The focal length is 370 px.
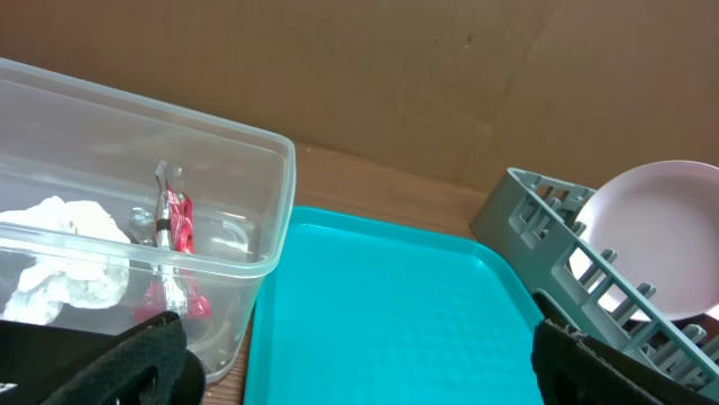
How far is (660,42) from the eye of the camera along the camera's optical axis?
574 millimetres

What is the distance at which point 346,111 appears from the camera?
0.585 m

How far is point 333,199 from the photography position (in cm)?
48.3

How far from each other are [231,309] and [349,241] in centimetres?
21.7

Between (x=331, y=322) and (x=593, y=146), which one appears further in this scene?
(x=593, y=146)

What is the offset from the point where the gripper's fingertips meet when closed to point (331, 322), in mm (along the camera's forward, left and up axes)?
(213, 23, -66)

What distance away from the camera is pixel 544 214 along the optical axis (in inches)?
17.00

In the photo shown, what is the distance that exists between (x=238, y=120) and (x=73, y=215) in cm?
37.0

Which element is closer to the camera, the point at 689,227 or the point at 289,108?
the point at 689,227

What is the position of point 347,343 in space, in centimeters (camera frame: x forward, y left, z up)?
(29.7, 1.1, -11.4)

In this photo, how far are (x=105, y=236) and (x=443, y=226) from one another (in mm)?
406

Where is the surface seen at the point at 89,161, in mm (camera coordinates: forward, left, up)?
(324, 243, 38)

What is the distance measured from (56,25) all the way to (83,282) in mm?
476

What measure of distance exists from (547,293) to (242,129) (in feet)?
1.186

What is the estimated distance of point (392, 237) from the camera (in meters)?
0.442

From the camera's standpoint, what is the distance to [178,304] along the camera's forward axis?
0.203 meters

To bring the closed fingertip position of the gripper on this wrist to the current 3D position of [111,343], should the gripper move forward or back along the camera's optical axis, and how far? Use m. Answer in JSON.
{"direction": "back", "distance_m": 0.022}

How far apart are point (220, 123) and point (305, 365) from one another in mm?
211

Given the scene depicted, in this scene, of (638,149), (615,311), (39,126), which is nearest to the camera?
(39,126)

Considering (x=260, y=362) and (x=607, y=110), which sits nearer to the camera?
(x=260, y=362)

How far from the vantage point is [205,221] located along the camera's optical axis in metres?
0.352

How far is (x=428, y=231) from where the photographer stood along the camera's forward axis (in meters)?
0.455

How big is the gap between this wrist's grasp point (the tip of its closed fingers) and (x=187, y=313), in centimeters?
14.8

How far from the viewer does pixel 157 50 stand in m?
0.516

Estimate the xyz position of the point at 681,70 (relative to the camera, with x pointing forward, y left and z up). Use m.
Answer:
(0.603, -0.535, 0.222)

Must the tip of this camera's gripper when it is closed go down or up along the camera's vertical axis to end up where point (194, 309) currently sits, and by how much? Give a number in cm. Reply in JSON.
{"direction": "down", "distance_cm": 2.6}

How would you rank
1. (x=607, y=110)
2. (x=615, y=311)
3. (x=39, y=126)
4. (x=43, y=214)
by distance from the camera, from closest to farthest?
1. (x=43, y=214)
2. (x=39, y=126)
3. (x=615, y=311)
4. (x=607, y=110)
